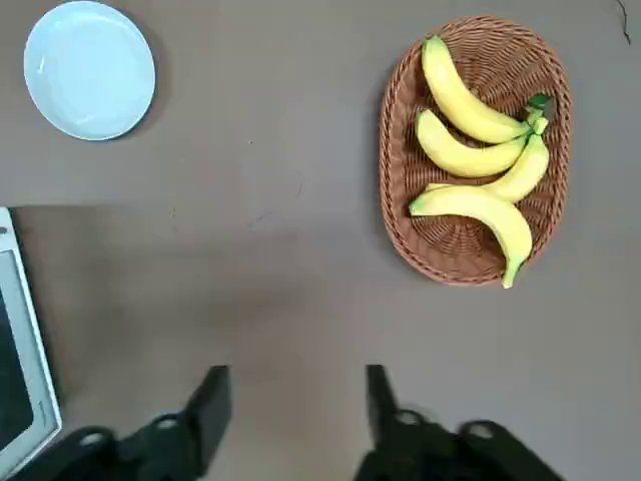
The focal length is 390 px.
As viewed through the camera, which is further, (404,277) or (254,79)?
(404,277)

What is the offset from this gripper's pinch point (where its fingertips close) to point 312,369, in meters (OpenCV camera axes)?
(-0.006, 0.151, 0.471)

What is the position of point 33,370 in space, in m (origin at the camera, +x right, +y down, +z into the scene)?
(-0.432, 0.192, 0.576)

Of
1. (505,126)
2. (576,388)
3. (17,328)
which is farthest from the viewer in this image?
(576,388)

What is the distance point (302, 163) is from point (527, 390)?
1.678 ft

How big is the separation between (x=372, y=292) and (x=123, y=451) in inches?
20.47

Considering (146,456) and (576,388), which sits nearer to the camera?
(146,456)

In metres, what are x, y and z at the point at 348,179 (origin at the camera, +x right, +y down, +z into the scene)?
(0.039, -0.093, 0.579)

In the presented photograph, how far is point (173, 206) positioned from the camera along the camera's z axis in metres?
0.589

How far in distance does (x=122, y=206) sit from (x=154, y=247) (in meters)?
0.077

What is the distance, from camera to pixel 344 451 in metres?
0.649

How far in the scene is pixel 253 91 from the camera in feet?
1.844

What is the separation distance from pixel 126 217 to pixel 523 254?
0.576 m

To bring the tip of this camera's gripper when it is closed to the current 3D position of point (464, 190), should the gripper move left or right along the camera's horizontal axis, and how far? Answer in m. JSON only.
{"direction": "right", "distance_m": 0.200}

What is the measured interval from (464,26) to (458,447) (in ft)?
1.774

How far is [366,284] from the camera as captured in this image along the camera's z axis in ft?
1.980

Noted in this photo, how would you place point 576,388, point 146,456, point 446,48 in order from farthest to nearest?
point 576,388
point 446,48
point 146,456

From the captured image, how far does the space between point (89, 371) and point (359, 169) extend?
1.782ft

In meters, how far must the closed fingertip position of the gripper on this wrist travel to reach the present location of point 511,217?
0.449

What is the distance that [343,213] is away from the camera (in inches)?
23.11

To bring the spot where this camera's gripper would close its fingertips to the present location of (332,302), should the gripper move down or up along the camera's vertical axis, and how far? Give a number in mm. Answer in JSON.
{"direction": "down", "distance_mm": 39}

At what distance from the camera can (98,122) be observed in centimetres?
57.0

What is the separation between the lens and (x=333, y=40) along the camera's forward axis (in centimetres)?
55.0

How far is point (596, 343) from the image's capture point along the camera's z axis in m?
0.612

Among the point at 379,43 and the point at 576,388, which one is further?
the point at 576,388

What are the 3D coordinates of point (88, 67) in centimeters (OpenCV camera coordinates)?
(-33.9, -25.4, 55.9)

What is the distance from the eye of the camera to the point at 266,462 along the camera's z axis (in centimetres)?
65.4
